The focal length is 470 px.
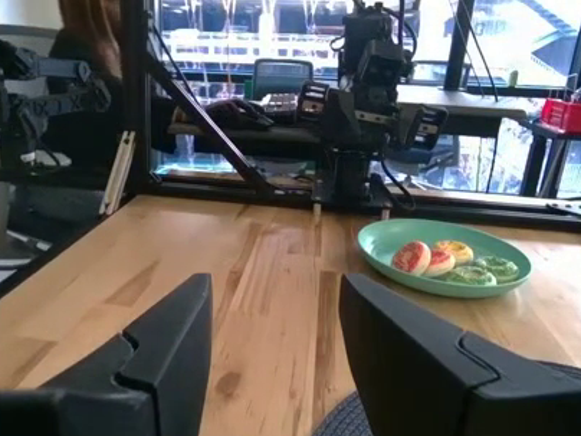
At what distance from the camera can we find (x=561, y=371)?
0.421 m

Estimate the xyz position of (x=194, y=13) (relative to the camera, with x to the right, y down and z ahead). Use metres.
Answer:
(-0.727, -1.546, 3.483)

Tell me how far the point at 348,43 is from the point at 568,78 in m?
3.516

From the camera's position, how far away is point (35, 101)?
0.822m

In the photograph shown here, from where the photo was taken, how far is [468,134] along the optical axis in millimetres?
1068

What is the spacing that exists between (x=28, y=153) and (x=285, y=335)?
643 mm

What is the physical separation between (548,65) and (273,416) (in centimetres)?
383.2

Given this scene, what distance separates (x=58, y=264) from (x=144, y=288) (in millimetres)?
123

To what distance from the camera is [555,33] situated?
135.32 inches

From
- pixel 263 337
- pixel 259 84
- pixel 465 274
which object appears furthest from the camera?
pixel 259 84

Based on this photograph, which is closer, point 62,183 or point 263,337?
point 263,337

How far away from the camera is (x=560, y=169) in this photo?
10.450 ft

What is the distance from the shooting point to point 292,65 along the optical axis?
3046 mm

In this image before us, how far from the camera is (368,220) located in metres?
0.746

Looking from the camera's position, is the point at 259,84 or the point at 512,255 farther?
the point at 259,84

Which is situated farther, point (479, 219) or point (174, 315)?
point (479, 219)

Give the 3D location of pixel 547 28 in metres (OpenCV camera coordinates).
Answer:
(1.761, -1.316, 3.430)

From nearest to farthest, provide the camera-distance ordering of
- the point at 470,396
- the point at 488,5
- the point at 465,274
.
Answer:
the point at 470,396
the point at 465,274
the point at 488,5

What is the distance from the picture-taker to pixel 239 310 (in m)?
0.470

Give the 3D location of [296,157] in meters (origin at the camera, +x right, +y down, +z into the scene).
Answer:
(0.012, -0.141, 1.107)

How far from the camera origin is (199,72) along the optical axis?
3.607 m

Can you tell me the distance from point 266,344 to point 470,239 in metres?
0.358

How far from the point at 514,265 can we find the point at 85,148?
0.768m
